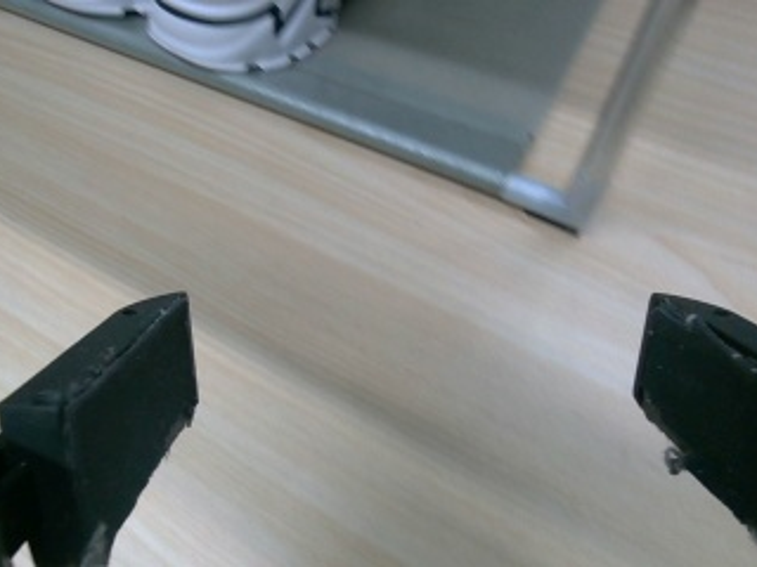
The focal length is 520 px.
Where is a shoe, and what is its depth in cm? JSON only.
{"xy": [240, 36], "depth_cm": 23.6}
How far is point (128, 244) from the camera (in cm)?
21.1
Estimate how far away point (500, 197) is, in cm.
21.4
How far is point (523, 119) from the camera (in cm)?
23.2
